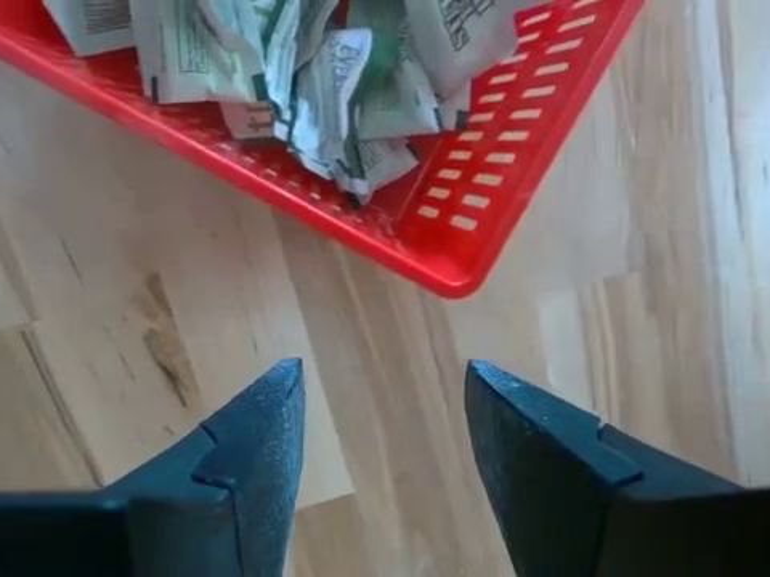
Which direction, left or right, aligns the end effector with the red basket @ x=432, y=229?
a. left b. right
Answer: b
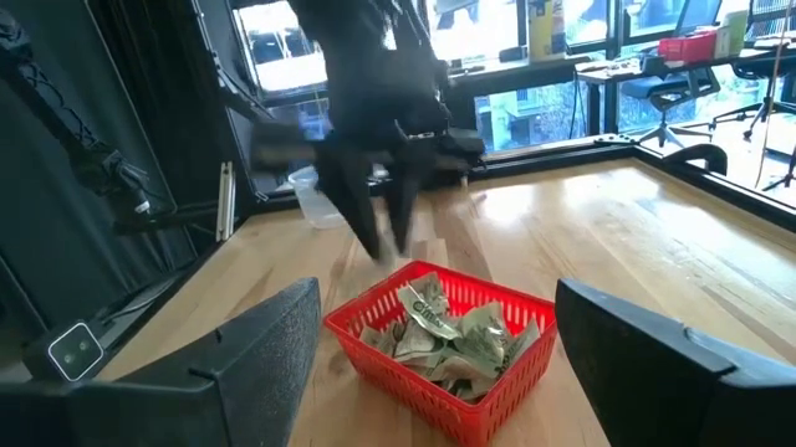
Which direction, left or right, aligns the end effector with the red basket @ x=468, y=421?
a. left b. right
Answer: b
